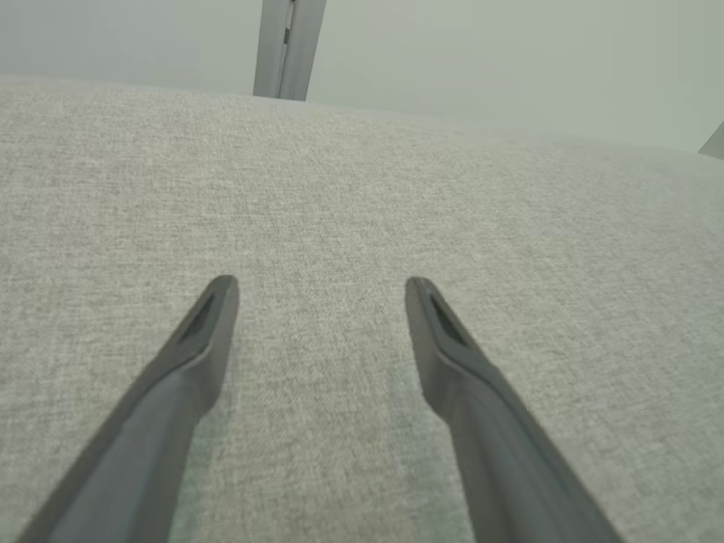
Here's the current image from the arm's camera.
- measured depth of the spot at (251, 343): 4.4 in
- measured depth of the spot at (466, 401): 3.0 in
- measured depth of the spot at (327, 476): 3.7 in
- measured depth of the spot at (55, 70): 16.8 in
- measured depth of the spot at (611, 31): 26.9 in
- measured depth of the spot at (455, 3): 22.0 in
